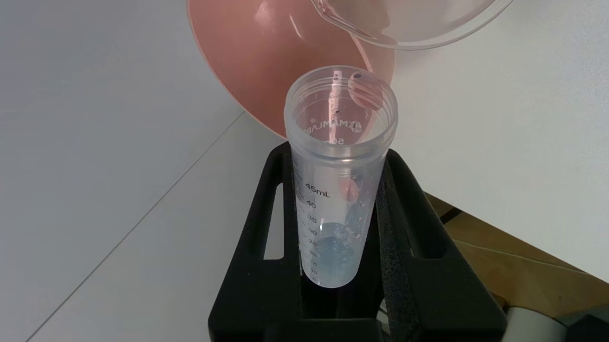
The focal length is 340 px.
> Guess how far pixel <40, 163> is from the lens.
260 millimetres
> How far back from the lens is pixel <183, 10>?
305 millimetres
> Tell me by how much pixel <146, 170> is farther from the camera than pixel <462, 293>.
284 millimetres
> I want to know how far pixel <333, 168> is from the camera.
105 millimetres
